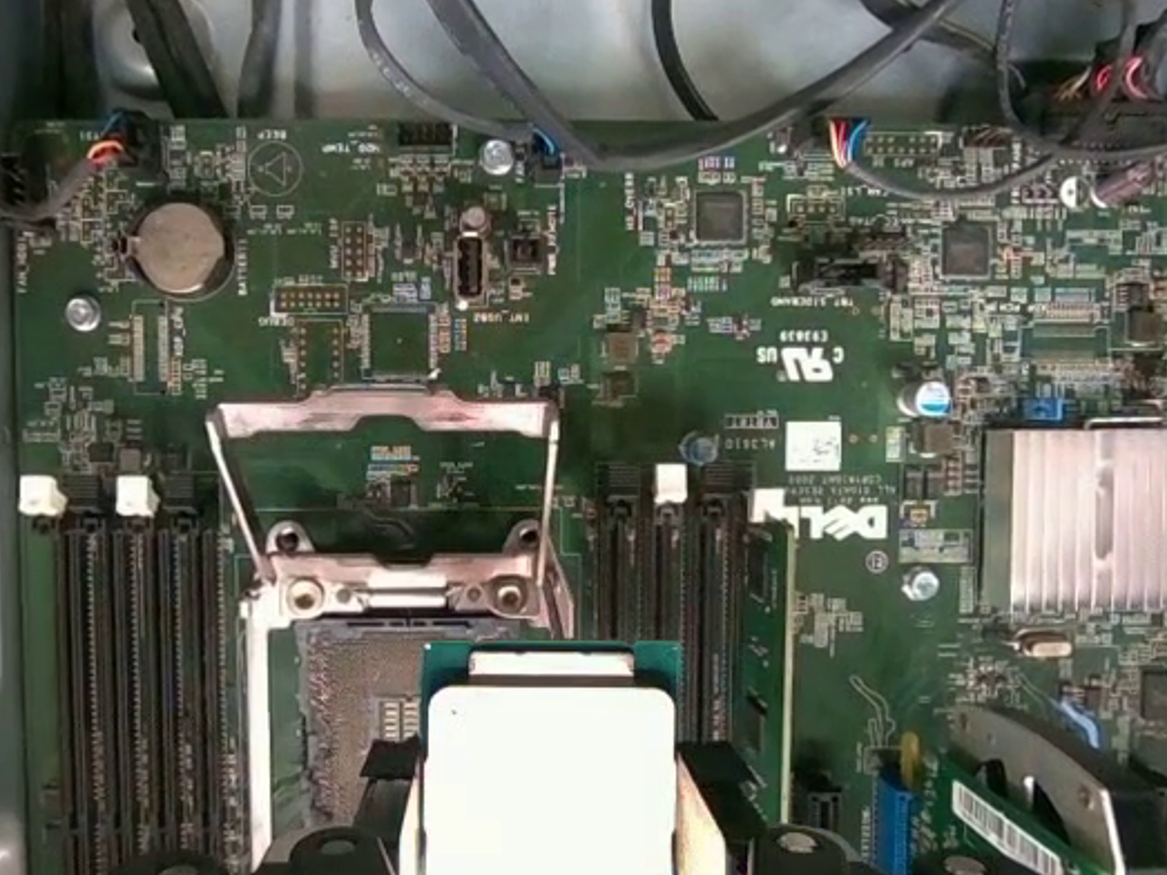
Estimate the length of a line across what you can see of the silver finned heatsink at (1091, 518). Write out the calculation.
True size ≈ 4.3 cm
Endpoints: (1091, 429), (1091, 614)
Size in pixels = 614 - 429 = 185 px
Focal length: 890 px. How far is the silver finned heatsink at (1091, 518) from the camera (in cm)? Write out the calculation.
Depth = focal length * true size / size in pixels = 890 * 4.3 / 185 = 20.7 cm
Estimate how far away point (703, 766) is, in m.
0.136
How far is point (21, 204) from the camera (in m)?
0.194
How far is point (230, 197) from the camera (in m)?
0.204
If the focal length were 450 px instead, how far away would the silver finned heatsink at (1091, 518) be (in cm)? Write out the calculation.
Depth = focal length * true size / size in pixels = 450 * 4.3 / 185 = 10.5 cm
